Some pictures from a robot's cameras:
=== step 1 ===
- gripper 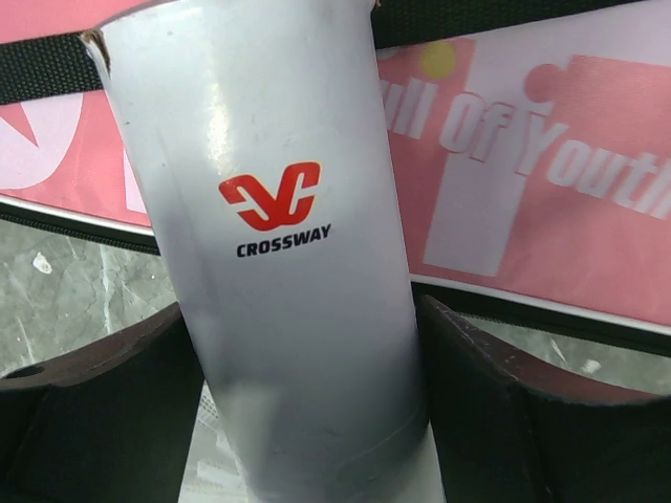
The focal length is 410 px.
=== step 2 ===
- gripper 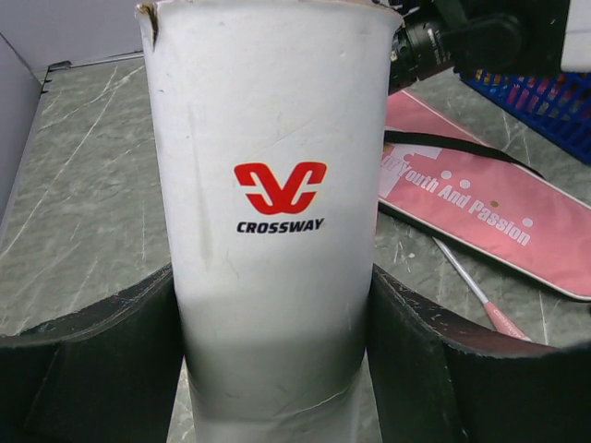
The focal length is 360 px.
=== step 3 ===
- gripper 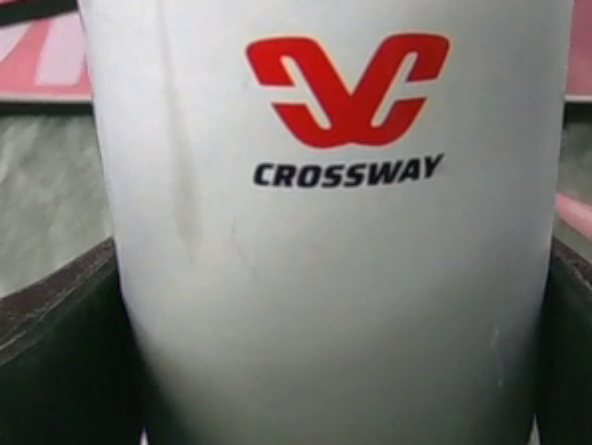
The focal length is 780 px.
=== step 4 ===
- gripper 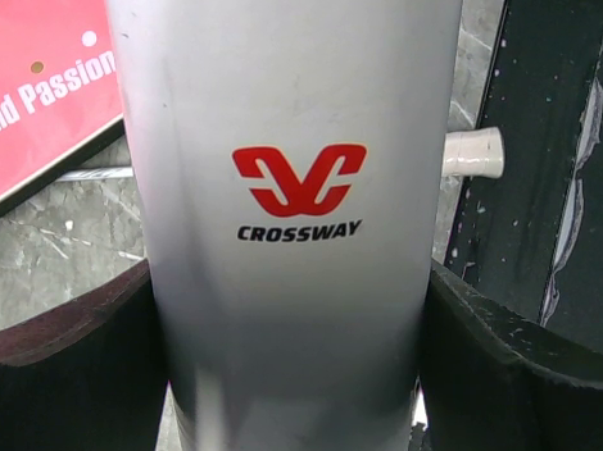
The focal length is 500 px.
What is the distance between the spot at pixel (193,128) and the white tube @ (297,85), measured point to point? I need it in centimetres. ~1.8 cm
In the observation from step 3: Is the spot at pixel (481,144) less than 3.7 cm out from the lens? No
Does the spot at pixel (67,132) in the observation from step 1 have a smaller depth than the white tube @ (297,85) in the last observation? No
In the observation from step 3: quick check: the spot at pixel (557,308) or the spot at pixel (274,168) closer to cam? The spot at pixel (274,168)
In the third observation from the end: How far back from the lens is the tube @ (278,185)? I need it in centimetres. ~8.0 cm
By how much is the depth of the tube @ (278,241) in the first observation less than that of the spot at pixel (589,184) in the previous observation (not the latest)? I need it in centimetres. 28.7 cm
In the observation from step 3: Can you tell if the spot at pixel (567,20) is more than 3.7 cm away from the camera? Yes
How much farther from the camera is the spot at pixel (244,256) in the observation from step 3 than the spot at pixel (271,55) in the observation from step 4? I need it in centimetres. 2.3 cm
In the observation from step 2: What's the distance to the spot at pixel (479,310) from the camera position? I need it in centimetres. ~38.6 cm
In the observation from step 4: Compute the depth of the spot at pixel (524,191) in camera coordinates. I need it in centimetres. ~31.0 cm
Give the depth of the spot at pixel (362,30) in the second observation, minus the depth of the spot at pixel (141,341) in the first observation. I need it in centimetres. -2.1 cm
